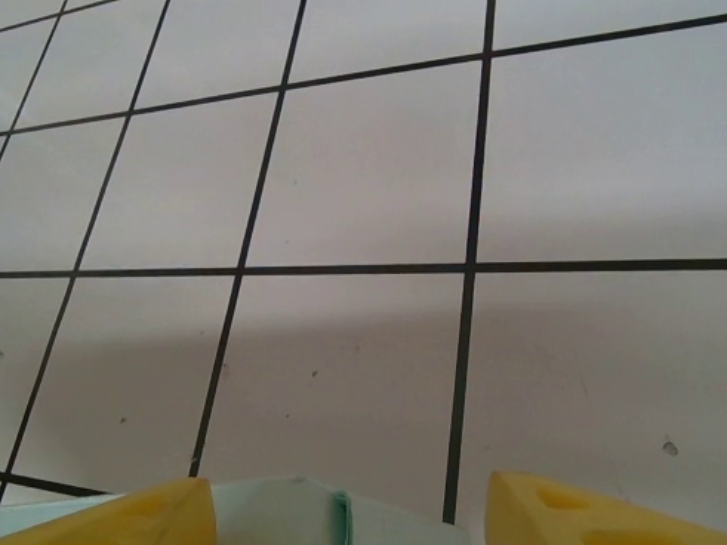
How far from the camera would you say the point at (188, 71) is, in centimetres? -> Somewhere near 32.5 cm.
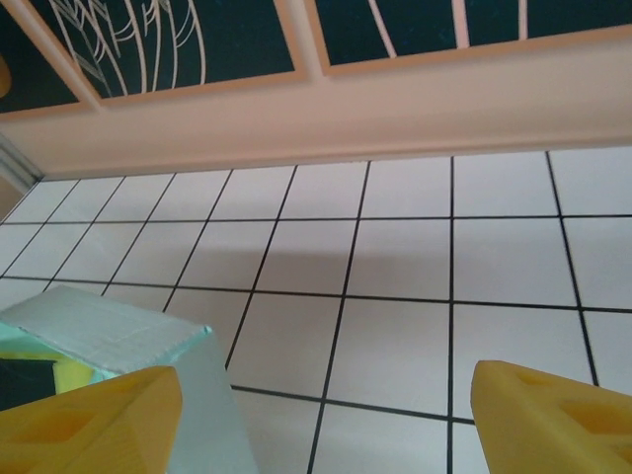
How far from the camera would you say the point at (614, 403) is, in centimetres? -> Somewhere near 6.9 cm.
